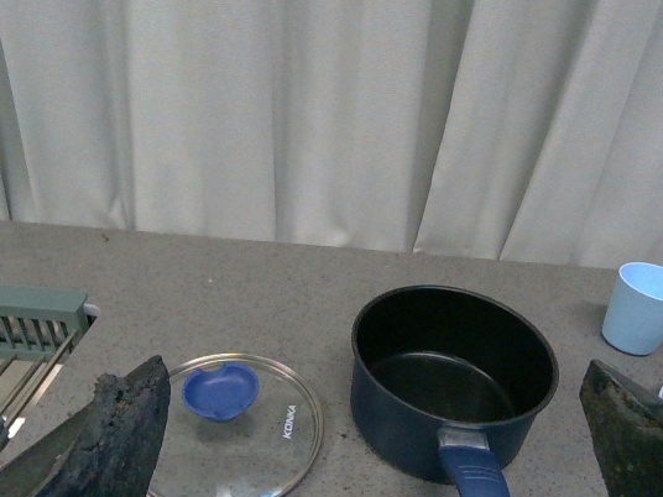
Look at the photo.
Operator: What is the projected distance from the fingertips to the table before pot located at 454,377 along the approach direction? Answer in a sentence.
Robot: Along where the gripper points, the separation between its tips and the table before pot located at 454,377 is 29.9 cm.
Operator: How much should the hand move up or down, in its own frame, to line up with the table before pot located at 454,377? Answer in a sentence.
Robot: According to the wrist camera, the table before pot located at 454,377 sits relative to the claw's center line at 25.9 cm down.
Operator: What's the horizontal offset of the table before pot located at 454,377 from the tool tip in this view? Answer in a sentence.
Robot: The off-center distance of the table before pot located at 454,377 from the gripper centerline is 11.8 cm right.
